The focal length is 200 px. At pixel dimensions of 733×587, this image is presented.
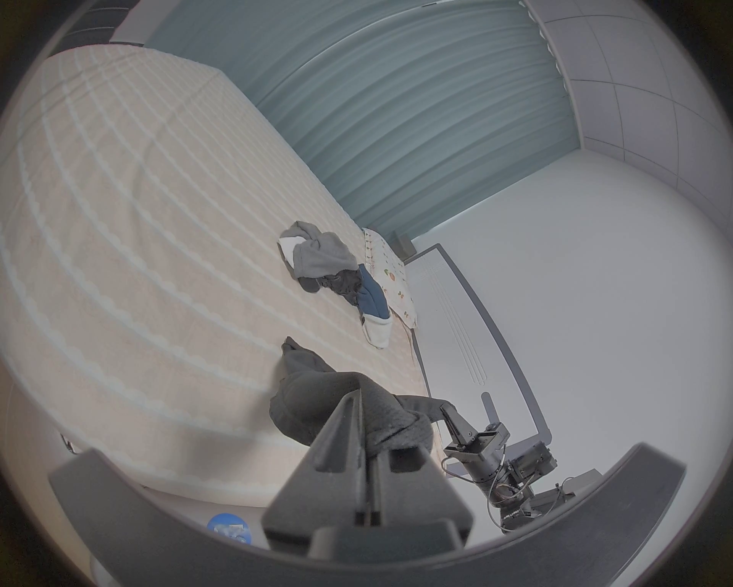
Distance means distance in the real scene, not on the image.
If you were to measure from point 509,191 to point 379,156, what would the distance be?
1210 mm

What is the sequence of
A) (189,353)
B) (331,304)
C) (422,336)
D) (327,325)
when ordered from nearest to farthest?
(189,353) → (327,325) → (331,304) → (422,336)

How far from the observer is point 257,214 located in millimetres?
464

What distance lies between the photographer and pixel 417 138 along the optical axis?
124.6 centimetres

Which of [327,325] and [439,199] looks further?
[439,199]

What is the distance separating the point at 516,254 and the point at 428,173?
0.945 m

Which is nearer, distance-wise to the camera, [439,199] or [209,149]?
[209,149]

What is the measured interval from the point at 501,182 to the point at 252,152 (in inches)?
77.64

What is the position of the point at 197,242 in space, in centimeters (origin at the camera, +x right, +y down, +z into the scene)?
(-29.5, -8.9, 27.8)

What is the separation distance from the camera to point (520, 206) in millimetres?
1250

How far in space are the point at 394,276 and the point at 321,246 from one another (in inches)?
24.68

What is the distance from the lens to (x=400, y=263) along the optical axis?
1526mm

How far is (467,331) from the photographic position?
3.129 feet

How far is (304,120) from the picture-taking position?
3.646ft

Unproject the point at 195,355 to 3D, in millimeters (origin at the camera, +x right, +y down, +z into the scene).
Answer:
(-229, 85, 210)

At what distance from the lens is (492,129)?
115.7cm

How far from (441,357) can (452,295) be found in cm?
40.4

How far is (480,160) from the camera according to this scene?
134.7cm

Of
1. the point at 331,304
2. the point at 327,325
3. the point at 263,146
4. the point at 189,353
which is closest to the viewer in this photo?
the point at 189,353

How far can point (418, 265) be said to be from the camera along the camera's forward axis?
1515mm

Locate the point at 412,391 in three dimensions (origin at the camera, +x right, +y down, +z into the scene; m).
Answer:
(0.197, 0.416, 0.770)

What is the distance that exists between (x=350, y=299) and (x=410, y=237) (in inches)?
54.51

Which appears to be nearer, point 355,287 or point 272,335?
point 272,335
